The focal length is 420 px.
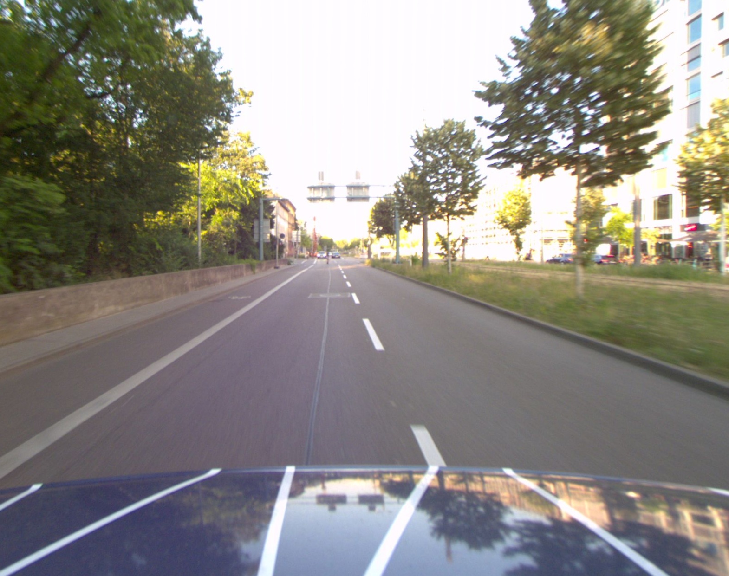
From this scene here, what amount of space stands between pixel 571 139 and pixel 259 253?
27851mm

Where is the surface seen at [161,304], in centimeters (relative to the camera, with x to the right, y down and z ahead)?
(-631, 53, 1222)

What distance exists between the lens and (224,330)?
900cm

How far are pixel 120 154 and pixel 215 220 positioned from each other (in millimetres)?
12852

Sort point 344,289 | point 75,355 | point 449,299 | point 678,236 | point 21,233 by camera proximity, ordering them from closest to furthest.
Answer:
point 75,355 → point 21,233 → point 449,299 → point 344,289 → point 678,236

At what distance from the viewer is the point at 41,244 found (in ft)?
25.8

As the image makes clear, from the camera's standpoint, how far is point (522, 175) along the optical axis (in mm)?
10807

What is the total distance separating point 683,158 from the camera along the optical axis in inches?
843

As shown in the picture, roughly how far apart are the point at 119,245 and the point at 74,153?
9.92ft

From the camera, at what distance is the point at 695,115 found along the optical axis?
5191 cm

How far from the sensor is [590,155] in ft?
34.9

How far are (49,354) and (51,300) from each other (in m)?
1.47

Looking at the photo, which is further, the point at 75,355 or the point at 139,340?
the point at 139,340

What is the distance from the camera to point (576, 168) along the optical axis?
9.85 metres

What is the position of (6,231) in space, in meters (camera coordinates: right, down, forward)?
(-7.40, -1.13, 7.51)

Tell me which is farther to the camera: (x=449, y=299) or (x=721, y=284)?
(x=721, y=284)

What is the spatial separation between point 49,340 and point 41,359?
1.40 metres

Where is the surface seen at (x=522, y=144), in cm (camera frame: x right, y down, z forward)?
(338, -323, 995)

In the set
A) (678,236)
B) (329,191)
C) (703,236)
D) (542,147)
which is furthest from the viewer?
(678,236)

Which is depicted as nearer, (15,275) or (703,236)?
(15,275)

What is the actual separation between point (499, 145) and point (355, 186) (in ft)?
82.1

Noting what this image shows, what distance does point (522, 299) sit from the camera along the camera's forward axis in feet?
40.5

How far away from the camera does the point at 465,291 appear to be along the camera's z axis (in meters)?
13.7
